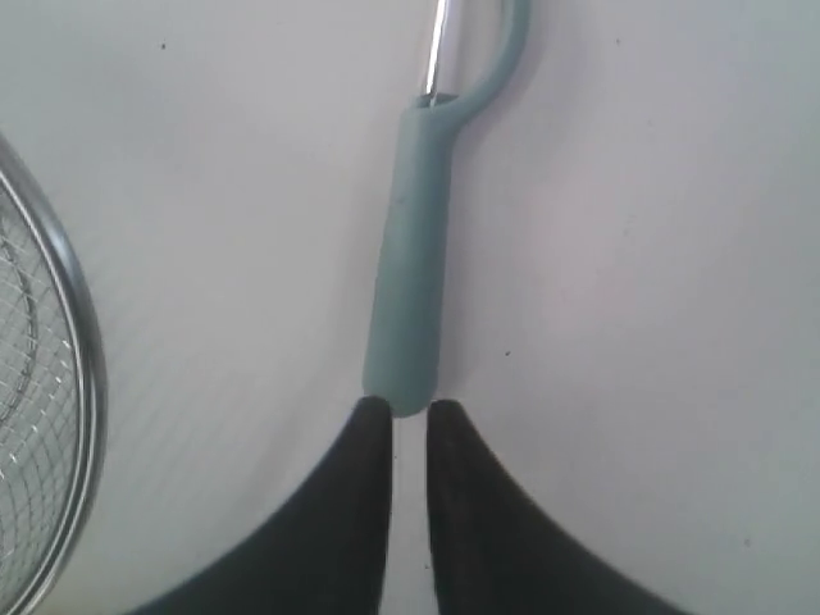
1. How far laterally do the gripper fingers have to travel to be aligned with the peeler handle @ (411,283)? Answer in centimetres. Count left as positive.
-0.2
2. How far does the arm still need to advance before the fingertips are even with the peeler handle @ (411,283)? Answer in centimetres.
8.0
3. What's the image-vertical offset of the peeler handle @ (411,283) from the gripper's line in the wrist camera? Answer in centimetres. Count up as positive.
0.3
